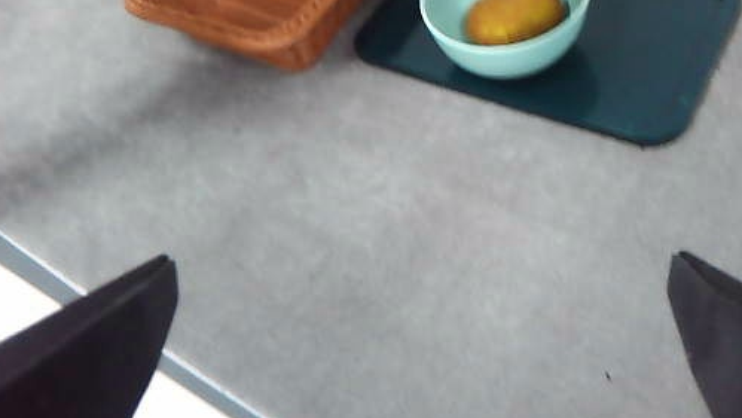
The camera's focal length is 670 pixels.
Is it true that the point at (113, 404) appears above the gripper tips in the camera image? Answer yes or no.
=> No.
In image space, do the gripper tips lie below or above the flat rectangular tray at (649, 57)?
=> Below.
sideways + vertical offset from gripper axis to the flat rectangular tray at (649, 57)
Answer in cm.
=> 16.1 right and 6.3 down
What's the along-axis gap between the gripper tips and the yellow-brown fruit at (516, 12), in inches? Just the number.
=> 14.3
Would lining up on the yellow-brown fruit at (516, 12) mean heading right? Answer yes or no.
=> Yes.
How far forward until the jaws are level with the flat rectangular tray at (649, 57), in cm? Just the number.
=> 35.4
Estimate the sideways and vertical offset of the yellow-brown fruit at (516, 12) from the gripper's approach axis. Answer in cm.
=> 6.7 right and 3.2 down
